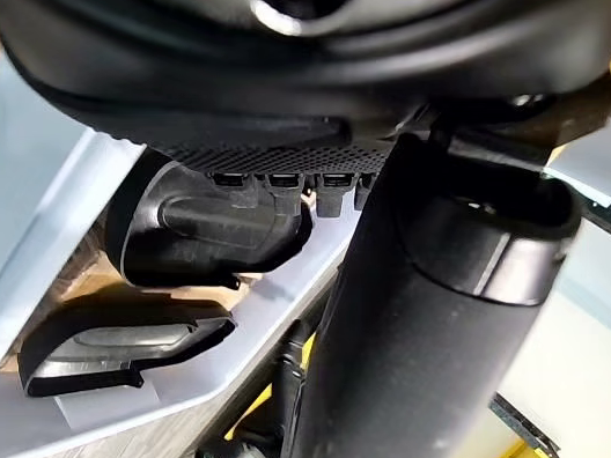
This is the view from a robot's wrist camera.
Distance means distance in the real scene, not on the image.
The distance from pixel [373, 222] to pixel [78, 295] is 0.429 meters.
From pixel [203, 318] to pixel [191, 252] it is 0.127 meters.
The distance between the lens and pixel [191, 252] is 0.431 meters.
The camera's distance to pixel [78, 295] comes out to 0.397 meters.
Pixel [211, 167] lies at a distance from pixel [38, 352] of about 0.394 meters.
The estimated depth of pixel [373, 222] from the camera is 0.068 meters.
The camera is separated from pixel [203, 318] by 0.509 meters.
